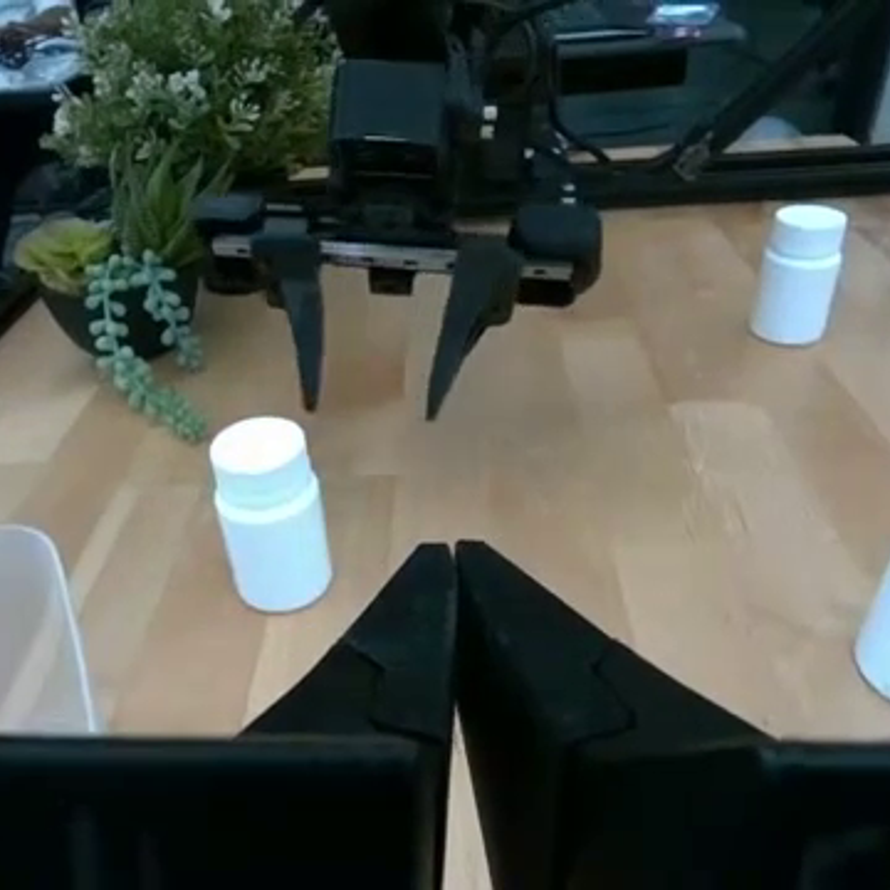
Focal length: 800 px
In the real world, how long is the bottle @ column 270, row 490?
Approximately 7.8 cm.

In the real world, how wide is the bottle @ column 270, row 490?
Just about 3.8 cm.

